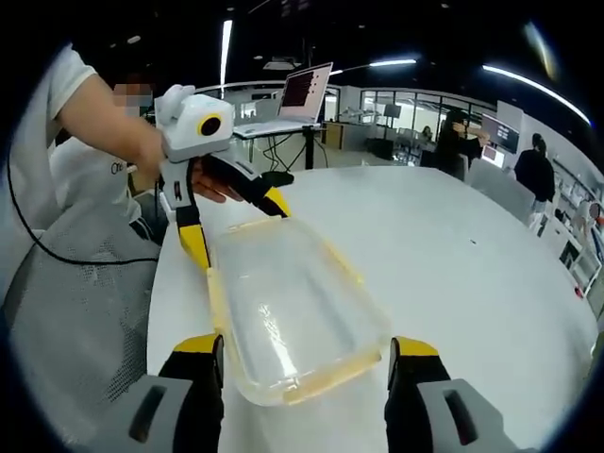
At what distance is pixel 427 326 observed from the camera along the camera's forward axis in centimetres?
18.4

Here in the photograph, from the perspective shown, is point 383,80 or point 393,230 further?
point 383,80

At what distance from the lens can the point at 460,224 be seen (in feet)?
1.23

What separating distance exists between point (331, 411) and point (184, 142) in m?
0.28

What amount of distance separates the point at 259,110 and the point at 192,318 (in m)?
6.07

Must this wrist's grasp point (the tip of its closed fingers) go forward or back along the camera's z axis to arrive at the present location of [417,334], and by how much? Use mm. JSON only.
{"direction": "forward", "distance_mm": 50}

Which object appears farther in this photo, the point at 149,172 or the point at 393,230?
the point at 393,230

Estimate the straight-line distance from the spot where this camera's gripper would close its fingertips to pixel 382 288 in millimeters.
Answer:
139

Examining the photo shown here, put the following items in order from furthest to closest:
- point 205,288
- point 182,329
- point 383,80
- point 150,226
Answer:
point 383,80 → point 150,226 → point 205,288 → point 182,329

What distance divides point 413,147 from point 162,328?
532.7 centimetres

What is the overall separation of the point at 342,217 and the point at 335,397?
304 mm

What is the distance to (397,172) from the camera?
667 millimetres

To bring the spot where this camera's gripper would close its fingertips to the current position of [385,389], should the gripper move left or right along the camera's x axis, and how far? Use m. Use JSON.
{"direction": "right", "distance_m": 0.064}

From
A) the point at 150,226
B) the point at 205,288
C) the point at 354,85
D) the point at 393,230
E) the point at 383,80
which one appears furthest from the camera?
the point at 354,85

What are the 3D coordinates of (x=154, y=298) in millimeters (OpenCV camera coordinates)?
(-202, 77, 206)

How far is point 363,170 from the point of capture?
646mm

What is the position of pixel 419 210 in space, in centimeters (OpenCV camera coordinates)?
(27.6, -7.3, 41.2)

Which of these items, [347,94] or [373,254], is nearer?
[373,254]

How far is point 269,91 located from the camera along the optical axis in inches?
177.48

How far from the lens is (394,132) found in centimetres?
411.4

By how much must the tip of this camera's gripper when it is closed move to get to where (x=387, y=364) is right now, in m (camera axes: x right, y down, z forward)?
(0.070, 0.064, 0.026)

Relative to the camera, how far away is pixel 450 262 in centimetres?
26.8

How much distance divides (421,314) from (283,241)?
0.603 ft

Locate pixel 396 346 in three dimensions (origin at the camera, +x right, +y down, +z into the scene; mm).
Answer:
(50, 57, 88)

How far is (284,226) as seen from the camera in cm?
20.3

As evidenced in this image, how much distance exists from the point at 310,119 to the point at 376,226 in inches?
17.88

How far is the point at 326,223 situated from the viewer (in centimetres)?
35.4
